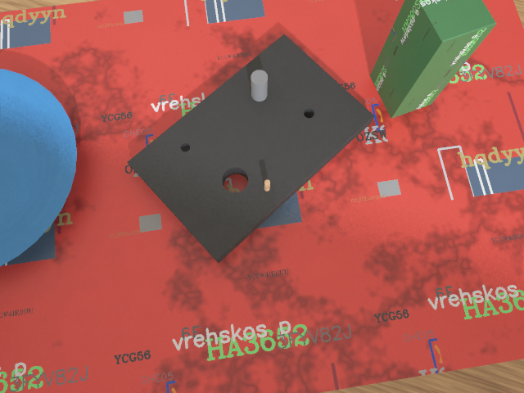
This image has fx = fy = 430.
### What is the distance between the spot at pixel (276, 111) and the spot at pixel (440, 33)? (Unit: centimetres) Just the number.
14.7

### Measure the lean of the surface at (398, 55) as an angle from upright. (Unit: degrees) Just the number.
0

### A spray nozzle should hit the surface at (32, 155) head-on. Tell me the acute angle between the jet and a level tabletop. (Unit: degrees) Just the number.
90

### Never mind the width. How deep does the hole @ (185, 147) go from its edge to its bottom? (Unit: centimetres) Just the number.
0.6

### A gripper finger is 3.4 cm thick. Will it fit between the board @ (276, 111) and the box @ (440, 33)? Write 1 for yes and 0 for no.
0

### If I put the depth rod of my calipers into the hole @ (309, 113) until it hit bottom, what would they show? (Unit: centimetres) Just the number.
1.3

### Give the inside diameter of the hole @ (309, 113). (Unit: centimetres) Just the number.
1.0

